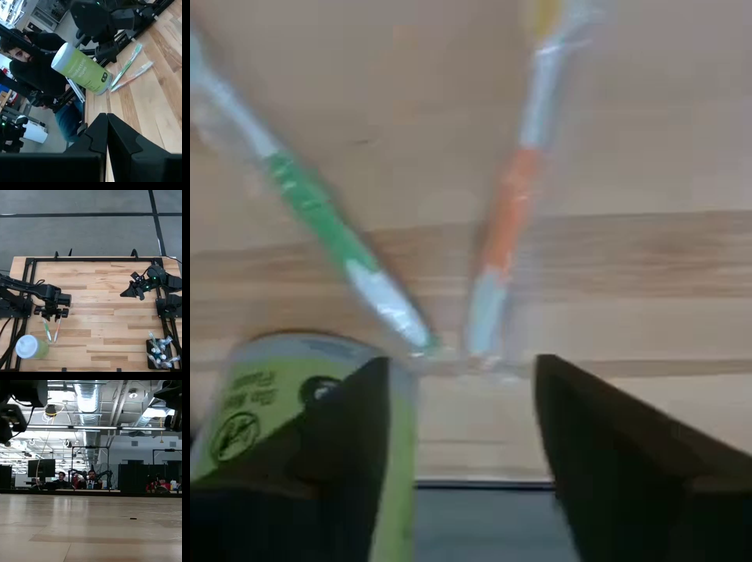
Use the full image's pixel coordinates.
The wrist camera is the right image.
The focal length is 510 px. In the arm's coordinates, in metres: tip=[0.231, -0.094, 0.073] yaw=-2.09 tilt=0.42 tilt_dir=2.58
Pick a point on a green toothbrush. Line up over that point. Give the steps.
Green toothbrush: at (268, 161)
Spot straight below the gripper: (456, 162)
Error right in the picture ≈ -0.065 m
Error up in the picture ≈ 0.000 m
Picture right, in the arm's axes = (cos(yaw), sin(yaw)) = (cos(-2.09), sin(-2.09)) = (-0.496, -0.868)
Picture up, in the arm's axes = (-sin(yaw), cos(yaw)) = (0.868, -0.496)
Move = error right * picture right + error up * picture up = -0.065 * (-0.496, -0.868) + 0.000 * (0.868, -0.496) = (0.032, 0.056) m
New position = tip + move = (0.231, -0.094) + (0.032, 0.056) = (0.263, -0.038) m
Length of the move = sqrt(0.032^2 + 0.056^2) = 0.064 m
Lined up before the move (within 0.02 m)? 0.064 >= 0.02, so no
